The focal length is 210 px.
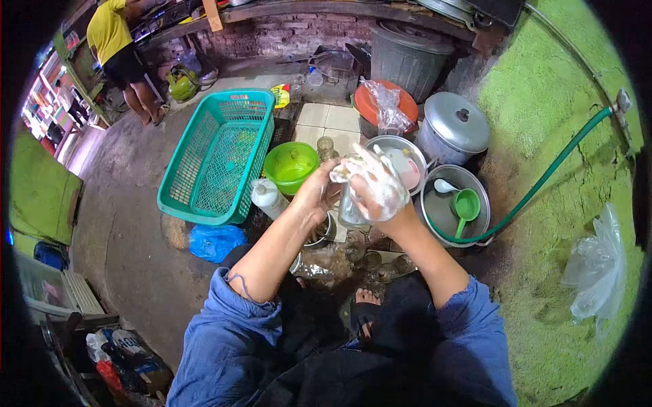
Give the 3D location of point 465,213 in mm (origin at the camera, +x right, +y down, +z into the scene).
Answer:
(589, 63, 776)

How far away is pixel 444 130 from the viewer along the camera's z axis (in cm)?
68.0

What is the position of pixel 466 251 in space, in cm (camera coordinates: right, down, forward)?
(62.4, 24.0, 79.0)

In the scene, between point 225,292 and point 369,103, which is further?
point 369,103

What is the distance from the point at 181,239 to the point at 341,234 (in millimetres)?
764

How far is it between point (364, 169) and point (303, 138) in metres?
0.873

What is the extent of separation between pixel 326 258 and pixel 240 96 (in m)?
0.856

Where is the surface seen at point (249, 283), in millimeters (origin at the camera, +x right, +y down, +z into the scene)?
(-122, 128, 281)

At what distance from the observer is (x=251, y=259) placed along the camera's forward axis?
0.973ft

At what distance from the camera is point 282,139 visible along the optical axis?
3.232ft

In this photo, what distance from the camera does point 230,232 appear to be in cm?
77.0

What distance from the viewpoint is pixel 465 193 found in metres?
0.790

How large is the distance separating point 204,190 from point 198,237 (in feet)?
0.763

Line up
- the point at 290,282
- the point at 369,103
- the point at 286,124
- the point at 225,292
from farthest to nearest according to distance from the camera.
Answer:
the point at 286,124 > the point at 369,103 > the point at 290,282 > the point at 225,292

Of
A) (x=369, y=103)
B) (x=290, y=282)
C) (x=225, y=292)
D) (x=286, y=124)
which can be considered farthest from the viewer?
(x=286, y=124)

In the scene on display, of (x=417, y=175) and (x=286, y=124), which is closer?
(x=417, y=175)

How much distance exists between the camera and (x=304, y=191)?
12.56 inches

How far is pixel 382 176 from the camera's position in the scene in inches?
11.37

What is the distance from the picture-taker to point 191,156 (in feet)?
2.647

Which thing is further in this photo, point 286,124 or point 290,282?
point 286,124

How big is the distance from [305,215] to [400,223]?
14.3 cm

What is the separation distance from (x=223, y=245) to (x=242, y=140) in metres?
0.514

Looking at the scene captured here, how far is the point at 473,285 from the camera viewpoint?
0.261 meters
